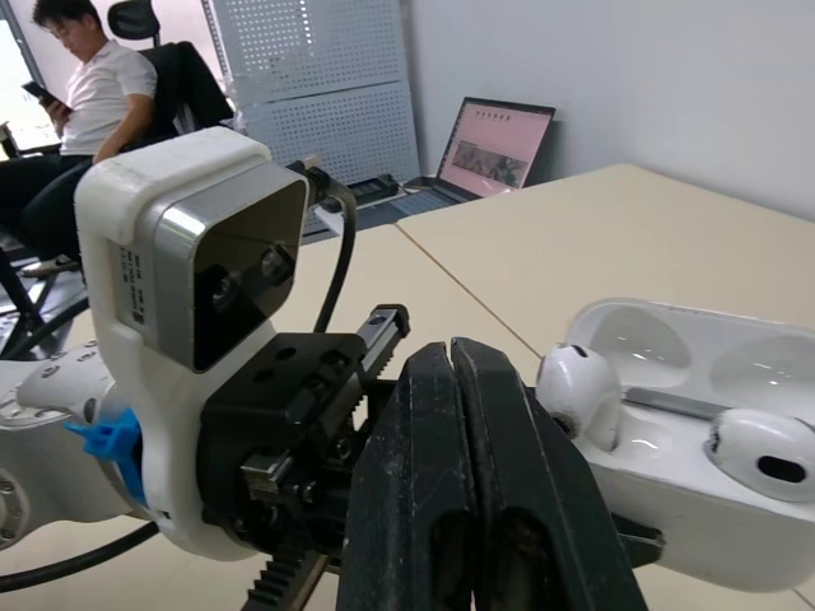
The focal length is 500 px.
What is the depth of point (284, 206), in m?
0.12
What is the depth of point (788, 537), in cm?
8.5
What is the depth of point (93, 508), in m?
0.18
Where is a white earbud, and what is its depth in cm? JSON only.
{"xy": [578, 388], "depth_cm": 9.2}
